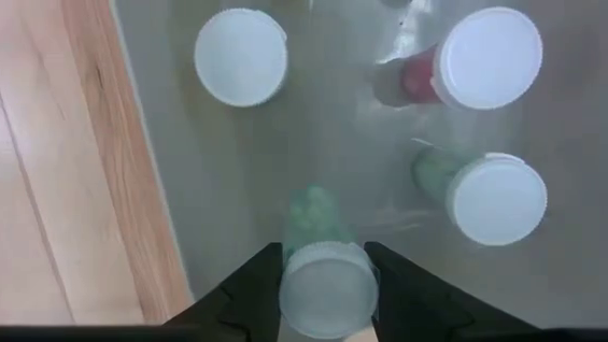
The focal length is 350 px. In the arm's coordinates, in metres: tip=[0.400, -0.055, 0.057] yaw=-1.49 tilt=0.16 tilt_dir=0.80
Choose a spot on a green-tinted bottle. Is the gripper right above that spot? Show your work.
Green-tinted bottle: at (326, 282)
Where the gripper would land: (323, 254)
Gap right in the image ≈ 0.000 m
Gap up in the image ≈ 0.003 m
Image right, in the arm's axes = (cos(yaw), sin(yaw)) = (cos(-1.49), sin(-1.49)) = (0.081, -0.997)
Image up, in the arm's axes = (-sin(yaw), cos(yaw)) = (0.997, 0.081)
Move = gap right · image right + gap up · image up = 0.000 · (0.081, -0.997) + 0.003 · (0.997, 0.081) = (0.003, 0.000) m
New position = tip + move = (0.400, -0.055) + (0.003, 0.000) = (0.403, -0.055) m
Length of the move = √(0.003² + 0.000²) = 0.003 m
Lined up (within 0.02 m)? 0.003 < 0.02, so yes
